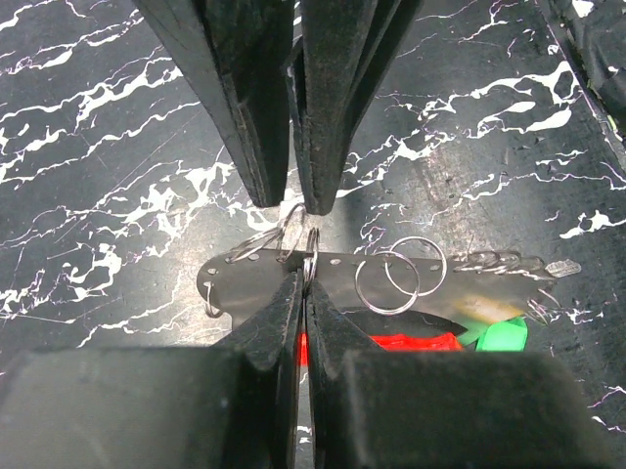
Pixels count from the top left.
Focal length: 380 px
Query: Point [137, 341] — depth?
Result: 9.6 inches.
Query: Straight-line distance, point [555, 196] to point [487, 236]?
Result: 1.7 inches.
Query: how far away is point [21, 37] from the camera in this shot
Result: 12.6 inches.
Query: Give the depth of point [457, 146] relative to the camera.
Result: 9.1 inches.
